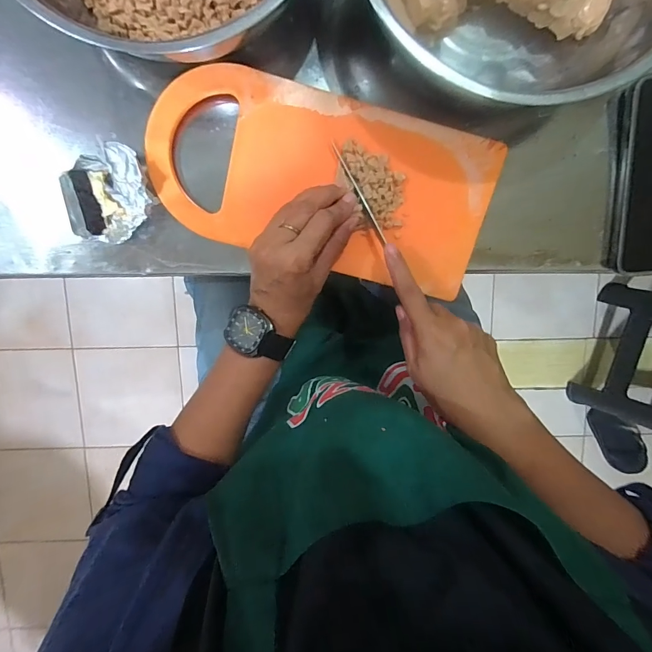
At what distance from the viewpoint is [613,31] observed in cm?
31.0

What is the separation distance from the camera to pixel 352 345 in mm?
522

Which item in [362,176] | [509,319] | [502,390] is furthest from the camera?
[509,319]

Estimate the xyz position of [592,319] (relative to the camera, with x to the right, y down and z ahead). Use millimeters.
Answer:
(770, -20, 1091)

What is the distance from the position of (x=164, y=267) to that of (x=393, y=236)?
221 mm

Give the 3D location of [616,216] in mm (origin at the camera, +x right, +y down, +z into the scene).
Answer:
(271, -103, 353)

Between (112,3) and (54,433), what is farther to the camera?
(54,433)

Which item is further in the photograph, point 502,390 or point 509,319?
point 509,319

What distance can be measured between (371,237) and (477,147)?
0.117m

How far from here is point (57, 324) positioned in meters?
1.060

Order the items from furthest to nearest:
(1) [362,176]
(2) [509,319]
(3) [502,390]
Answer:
(2) [509,319], (1) [362,176], (3) [502,390]

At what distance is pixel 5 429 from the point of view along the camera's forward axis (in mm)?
1120

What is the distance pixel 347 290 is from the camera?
57.7 cm

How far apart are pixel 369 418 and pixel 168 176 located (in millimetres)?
267

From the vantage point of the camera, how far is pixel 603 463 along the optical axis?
3.728 feet

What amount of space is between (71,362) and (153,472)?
94.8cm

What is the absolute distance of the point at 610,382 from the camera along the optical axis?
3.304 feet

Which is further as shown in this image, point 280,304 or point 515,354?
point 515,354

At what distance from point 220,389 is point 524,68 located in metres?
0.383

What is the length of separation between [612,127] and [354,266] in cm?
26.5

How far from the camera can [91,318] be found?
1.058 m

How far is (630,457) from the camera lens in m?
1.131

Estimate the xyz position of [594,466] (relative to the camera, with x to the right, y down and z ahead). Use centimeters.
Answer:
(82.2, 43.0, 115.8)
